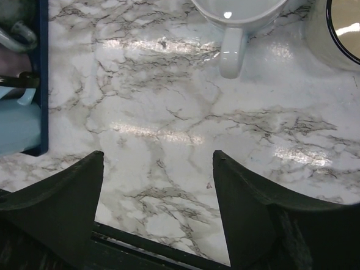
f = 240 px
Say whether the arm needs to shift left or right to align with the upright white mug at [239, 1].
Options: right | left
right
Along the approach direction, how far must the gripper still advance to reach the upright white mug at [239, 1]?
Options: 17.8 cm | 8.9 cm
17.8 cm
